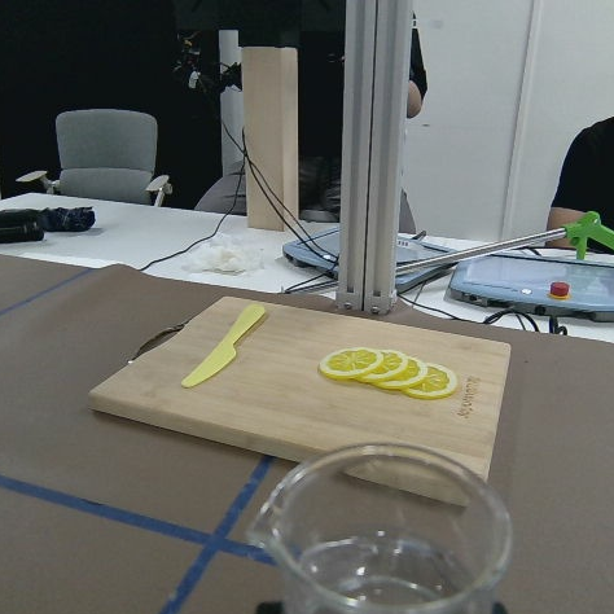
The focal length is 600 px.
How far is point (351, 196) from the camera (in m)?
0.652
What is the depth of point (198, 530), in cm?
39.1
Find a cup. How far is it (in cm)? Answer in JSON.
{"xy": [381, 551], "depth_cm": 14.7}
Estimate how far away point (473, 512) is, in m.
0.133
